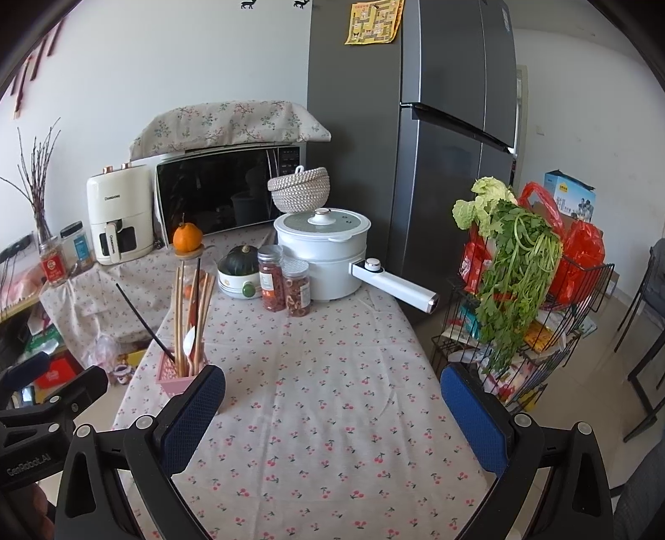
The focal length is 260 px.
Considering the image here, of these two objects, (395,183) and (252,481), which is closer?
(252,481)

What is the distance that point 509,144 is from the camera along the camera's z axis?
3.006 feet

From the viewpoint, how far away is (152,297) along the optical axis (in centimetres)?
68.3

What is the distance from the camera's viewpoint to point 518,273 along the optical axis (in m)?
0.301

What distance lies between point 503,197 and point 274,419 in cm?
52.5

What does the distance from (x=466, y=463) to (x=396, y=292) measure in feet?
1.161

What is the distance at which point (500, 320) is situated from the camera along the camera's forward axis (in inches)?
13.10

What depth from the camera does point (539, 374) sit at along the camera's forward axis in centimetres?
39.8

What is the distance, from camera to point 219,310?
0.584 meters

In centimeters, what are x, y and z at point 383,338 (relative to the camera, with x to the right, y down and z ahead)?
(10.8, 14.2, 52.1)

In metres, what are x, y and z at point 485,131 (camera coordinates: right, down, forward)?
(0.582, -0.549, 0.767)

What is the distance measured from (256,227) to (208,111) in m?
0.421

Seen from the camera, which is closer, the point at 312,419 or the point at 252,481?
the point at 252,481

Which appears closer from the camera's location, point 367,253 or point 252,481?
point 252,481

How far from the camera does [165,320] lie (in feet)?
1.749

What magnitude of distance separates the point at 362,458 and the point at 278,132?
0.796 meters

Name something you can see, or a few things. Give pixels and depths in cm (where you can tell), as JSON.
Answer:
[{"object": "cloth", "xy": [333, 396], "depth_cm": 39.1}, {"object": "holder", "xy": [171, 378]}]

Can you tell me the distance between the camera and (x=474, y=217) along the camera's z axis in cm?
42.8
